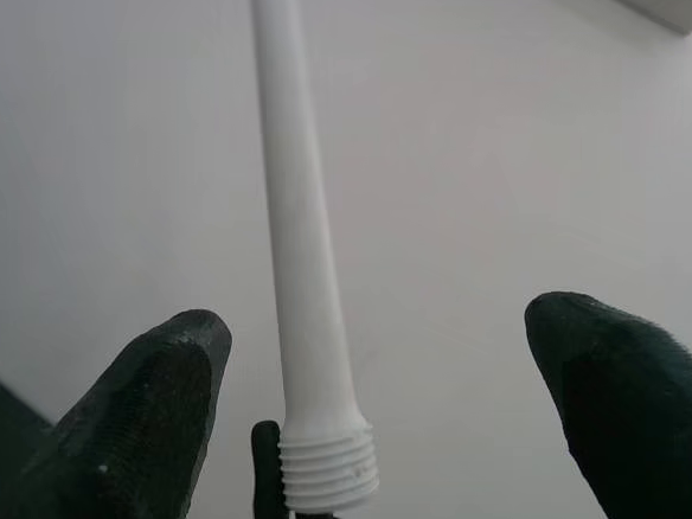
How far is the surface at (x=149, y=415) located from the surface at (x=111, y=421)? 0.5 cm
Say the depth of the surface at (x=149, y=415). 6.5 cm
Compute the norm of the vector from the surface at (x=117, y=409) to the surface at (x=209, y=325). 2.7 cm
Compute the depth of the surface at (x=588, y=357) in camera coordinates. 7.6 cm
How far back from the lens is the surface at (x=117, y=409)? 6.3 cm
Range to the surface at (x=647, y=506)? 6.5 cm
